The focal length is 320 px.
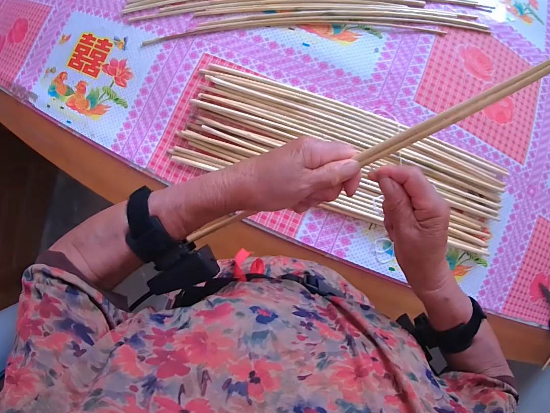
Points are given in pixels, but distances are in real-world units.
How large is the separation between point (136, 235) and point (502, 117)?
0.657 m

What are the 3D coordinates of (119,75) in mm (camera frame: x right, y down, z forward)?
(-313, -248, 527)

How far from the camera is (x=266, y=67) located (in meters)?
0.512

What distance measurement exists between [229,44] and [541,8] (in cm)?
80.1

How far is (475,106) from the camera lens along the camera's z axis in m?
0.211

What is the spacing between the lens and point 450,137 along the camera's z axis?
50.7 cm

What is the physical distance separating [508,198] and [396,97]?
31.4 centimetres

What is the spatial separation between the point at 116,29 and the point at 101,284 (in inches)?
20.96

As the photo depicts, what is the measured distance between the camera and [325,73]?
507mm

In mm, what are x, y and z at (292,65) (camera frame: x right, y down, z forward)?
(27, -244, 508)

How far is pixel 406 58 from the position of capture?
1.629ft

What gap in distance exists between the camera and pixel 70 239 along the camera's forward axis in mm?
249

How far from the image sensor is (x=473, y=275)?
519 millimetres

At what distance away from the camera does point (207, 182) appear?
262 millimetres

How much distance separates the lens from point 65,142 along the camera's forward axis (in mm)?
554

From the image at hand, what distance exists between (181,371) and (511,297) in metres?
0.668

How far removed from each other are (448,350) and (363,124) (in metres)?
0.380

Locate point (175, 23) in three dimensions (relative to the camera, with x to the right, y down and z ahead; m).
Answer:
(-0.202, -0.346, 0.512)
